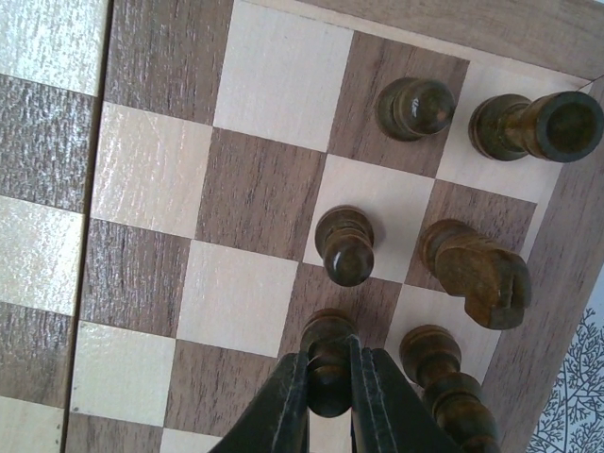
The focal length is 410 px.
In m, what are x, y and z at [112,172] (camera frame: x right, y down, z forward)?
(-0.049, -0.014, 0.109)

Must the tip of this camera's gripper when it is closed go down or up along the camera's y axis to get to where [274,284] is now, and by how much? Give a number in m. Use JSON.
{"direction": "up", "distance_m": 0.018}

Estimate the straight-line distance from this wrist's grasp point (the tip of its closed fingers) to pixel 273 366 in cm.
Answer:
3.2

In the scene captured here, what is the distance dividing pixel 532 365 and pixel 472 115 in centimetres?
7.7

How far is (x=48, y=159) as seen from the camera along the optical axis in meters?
0.11

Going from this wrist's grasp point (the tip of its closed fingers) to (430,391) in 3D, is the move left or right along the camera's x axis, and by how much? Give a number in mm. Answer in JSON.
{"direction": "right", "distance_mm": 23}

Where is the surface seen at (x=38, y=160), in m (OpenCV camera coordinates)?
(-0.069, -0.017, 0.110)

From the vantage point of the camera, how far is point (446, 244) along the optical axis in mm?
95

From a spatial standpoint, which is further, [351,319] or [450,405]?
[351,319]

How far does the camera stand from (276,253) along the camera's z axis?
0.11 meters

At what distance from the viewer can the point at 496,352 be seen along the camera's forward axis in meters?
0.12

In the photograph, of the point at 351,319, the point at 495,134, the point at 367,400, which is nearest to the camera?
the point at 367,400

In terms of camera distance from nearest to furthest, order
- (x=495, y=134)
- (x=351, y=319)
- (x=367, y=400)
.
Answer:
(x=367, y=400), (x=495, y=134), (x=351, y=319)

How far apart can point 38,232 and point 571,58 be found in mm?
148

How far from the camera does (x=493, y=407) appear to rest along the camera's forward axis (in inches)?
4.79

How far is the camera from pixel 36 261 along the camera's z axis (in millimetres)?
116

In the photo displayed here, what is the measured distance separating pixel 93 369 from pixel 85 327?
1.4cm

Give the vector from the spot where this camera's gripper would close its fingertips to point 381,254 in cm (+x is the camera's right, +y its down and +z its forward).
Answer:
(1.4, -2.7, 1.7)

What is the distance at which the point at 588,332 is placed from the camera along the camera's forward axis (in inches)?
5.55

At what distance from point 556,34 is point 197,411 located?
144 mm

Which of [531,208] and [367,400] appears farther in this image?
[531,208]

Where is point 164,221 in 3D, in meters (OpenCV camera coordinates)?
(-0.037, -0.001, 0.112)

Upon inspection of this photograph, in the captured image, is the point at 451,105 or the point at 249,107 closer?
the point at 451,105

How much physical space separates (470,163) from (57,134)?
108 mm

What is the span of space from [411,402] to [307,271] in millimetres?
54

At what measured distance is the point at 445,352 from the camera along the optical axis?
106 millimetres

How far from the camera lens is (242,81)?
0.338ft
